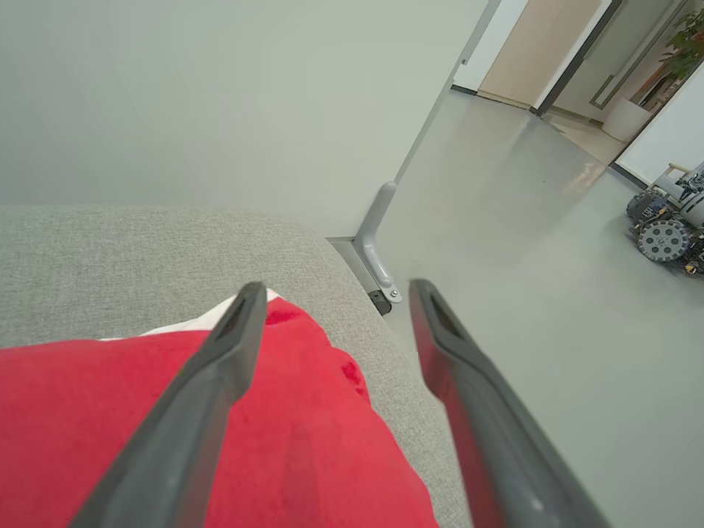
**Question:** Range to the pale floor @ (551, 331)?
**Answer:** around 116.3 centimeters

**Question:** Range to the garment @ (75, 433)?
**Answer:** around 11.7 centimeters

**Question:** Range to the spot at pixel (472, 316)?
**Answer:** around 107.1 centimeters

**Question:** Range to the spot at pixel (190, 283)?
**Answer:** around 25.0 centimeters

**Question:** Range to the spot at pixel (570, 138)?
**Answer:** around 320.4 centimeters

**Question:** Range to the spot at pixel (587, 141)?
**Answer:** around 330.2 centimeters

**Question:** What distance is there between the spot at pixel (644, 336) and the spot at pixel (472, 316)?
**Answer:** around 75.9 centimeters

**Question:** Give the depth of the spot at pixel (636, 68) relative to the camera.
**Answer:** around 342.9 centimeters

